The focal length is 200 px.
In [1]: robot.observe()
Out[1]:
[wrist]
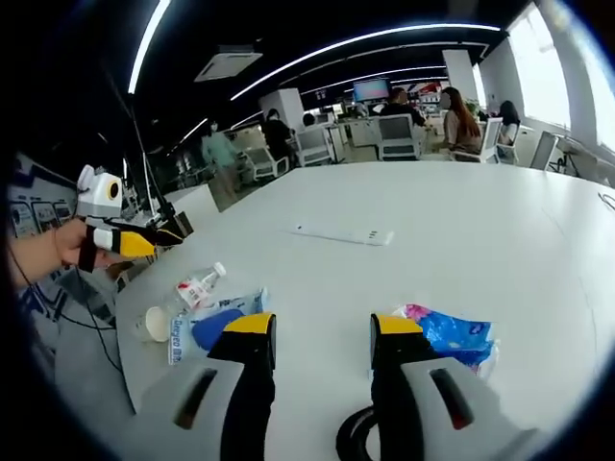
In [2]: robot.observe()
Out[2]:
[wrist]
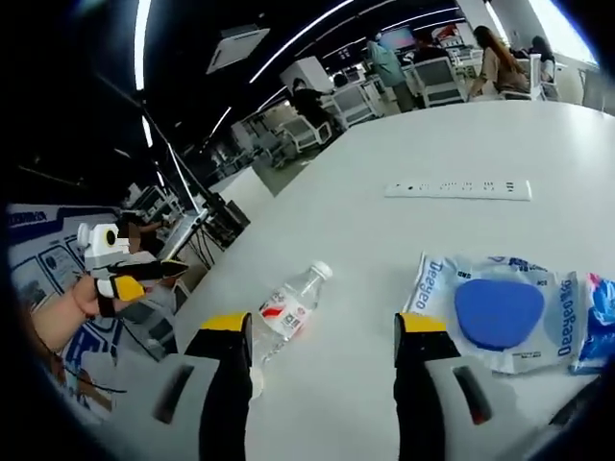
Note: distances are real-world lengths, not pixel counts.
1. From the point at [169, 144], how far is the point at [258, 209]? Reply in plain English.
My estimate is 1564 millimeters.
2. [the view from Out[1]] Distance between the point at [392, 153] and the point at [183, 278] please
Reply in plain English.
Around 2409 millimeters, point to point.
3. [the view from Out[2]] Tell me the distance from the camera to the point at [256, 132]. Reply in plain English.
Approximately 4791 millimeters.
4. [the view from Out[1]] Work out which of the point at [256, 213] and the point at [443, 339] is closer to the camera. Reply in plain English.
That's the point at [443, 339].
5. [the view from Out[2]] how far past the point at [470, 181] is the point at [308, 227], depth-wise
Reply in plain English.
by 175 millimeters
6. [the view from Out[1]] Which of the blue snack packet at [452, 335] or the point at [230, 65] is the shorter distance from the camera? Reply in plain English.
The blue snack packet at [452, 335] is closer.
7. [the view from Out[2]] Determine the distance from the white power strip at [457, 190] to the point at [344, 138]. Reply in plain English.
Somewhere around 702 millimeters.
